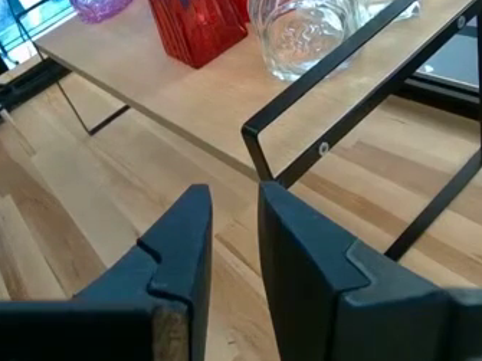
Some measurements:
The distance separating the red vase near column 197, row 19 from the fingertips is twenty-five centimetres.
